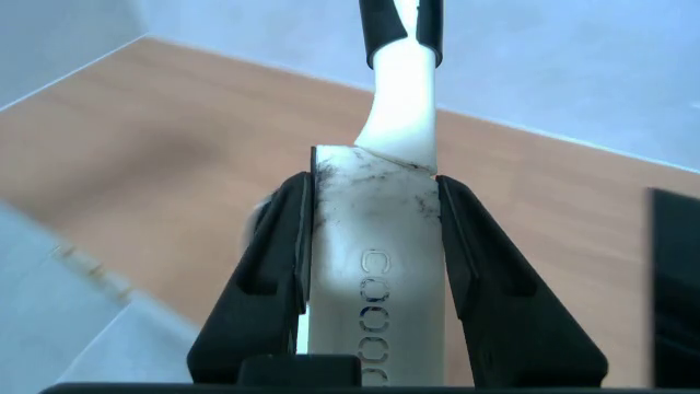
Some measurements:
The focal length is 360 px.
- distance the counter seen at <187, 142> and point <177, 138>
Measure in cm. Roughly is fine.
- 3 cm or so.
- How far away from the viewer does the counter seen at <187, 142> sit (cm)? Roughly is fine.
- 71 cm, roughly.
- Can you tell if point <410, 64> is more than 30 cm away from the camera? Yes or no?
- No
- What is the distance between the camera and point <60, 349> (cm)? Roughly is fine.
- Its depth is about 111 cm.
